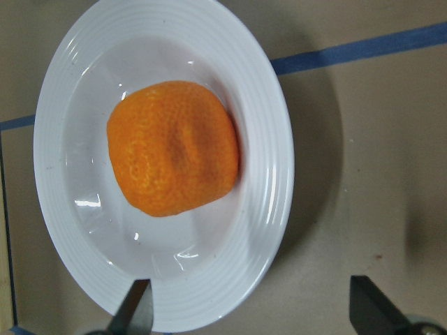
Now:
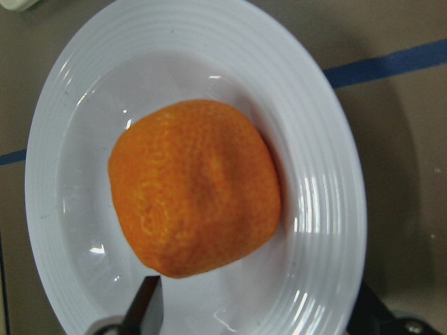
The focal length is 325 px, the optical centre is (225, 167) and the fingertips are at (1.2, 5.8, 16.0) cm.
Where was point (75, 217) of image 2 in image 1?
[76, 170]
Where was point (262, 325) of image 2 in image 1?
[217, 257]
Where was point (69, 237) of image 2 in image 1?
[70, 186]
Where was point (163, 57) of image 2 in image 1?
[155, 41]
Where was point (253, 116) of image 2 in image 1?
[223, 96]
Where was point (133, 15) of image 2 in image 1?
[132, 4]
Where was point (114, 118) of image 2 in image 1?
[112, 89]
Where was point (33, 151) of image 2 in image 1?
[42, 111]
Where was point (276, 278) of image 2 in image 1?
[230, 222]
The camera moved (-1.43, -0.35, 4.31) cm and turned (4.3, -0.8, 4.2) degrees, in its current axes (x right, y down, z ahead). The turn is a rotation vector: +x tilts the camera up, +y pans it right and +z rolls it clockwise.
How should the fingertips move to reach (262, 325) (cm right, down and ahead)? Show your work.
In image 1: (217, 257)
Lens distortion: small
Corrected for the turn = (217, 257) rotated by (-4.3, 0.8, -4.2) degrees = (229, 284)
Disparity in y = 284 − 325 = -41 px
Pixels from centre = 284 − 167 = 117 px
Depth = (focal length × move down − pixels from centre × move ahead) / disparity = (325 × (-0.35) − 117 × 4.31) / (-41) = (-113.75 − 504.27) / (-41) = -618.02 / (-41) = 15.1 cm
Right of the camera = (x − centre x) × depth / focal length = (262 − 225) × 15.1 / 325 = 1.7 cm
Down from the camera = (y − centre y) × depth / focal length = (325 − 167) × 15.1 / 325 = 7.3 cm
From the fingertips = (right, down, depth) − fingertips = (1.7, 7.3, 15.1) − (1.2, 5.8, 16.0) = (0.5, 1.5, -0.9) cm
Between the fingers? maybe
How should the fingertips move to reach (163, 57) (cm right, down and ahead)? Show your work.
In image 1: (155, 41)
Lens distortion: small, but the point shifts too little to triangulate reliably
Depth ≈ 17.2 cm
Right of the camera = (x − centre x) × depth / focal length = (163 − 225) × 17.2 / 325 = -3.3 cm
Down from the camera = (y − centre y) × depth / focal length = (57 − 167) × 17.2 / 325 = -5.8 cm
From the fingertips = (right, down, depth) − fingertips = (-3.3, -5.8, 17.2) − (1.2, 5.8, 16.0) = (-4.5, -11.6, 1.2) cm
Between the fingers? no
